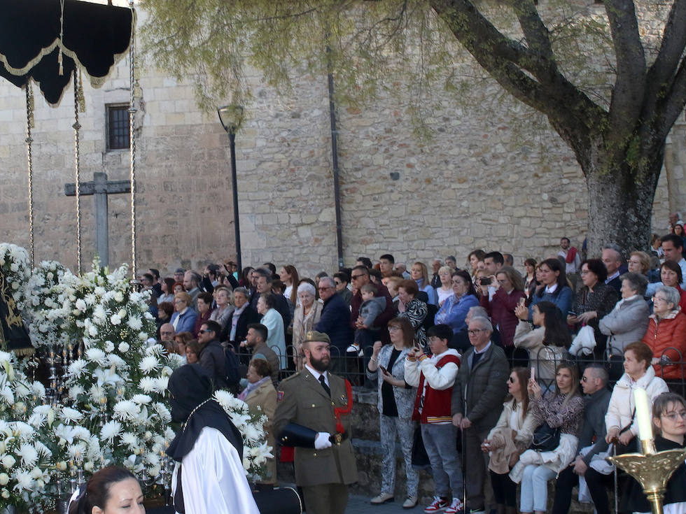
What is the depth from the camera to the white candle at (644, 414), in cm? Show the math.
Edges: (641, 388), (645, 440)
True span across the view ≈ 16.0 cm
Apparent span = √((645 - 641)² + (440 - 388)²) = 52 px
Focal length ≈ 880 px
Depth = focal length × true span / apparent span = 880 × 16.0 / 52 = 270.8 cm
